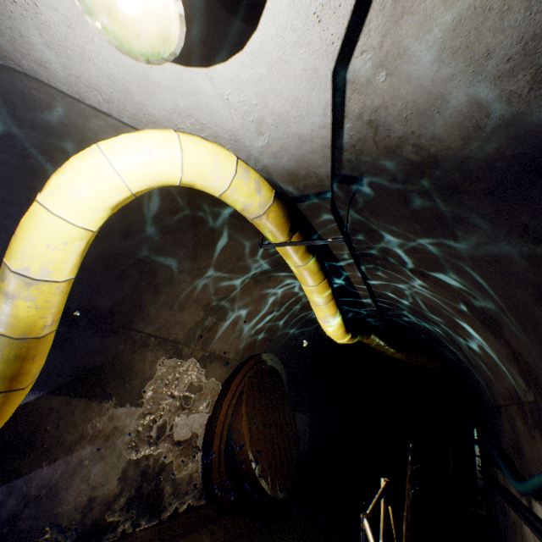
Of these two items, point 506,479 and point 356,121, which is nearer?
point 356,121

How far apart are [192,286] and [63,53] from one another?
2827 millimetres

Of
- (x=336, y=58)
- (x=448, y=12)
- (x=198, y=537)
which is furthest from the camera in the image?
(x=198, y=537)

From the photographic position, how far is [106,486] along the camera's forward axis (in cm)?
343

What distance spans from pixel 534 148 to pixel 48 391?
186 inches

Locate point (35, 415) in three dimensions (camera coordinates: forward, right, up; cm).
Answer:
(298, -259, -159)

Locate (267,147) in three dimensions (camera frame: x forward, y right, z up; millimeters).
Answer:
(2328, -33, 1059)

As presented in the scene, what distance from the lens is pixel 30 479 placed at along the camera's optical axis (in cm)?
288

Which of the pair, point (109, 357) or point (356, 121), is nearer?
point (356, 121)

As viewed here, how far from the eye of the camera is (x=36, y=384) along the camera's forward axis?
9.91 ft

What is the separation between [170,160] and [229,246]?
1938 millimetres

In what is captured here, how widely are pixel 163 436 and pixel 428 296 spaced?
449 centimetres

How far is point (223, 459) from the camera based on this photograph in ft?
16.1

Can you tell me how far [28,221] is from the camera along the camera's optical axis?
1824 millimetres

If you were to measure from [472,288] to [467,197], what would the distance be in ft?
3.70

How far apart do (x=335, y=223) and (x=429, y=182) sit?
1155mm

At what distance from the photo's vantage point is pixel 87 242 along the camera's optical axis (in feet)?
6.75

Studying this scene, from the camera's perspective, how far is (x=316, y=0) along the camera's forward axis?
4.58 feet

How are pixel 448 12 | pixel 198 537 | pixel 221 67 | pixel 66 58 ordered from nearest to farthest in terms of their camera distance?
pixel 448 12 → pixel 221 67 → pixel 66 58 → pixel 198 537

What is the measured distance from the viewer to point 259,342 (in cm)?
610

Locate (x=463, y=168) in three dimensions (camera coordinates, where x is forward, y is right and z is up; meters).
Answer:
(1.83, 1.30, 0.69)

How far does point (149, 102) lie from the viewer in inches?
84.0

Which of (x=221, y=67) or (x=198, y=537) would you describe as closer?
(x=221, y=67)
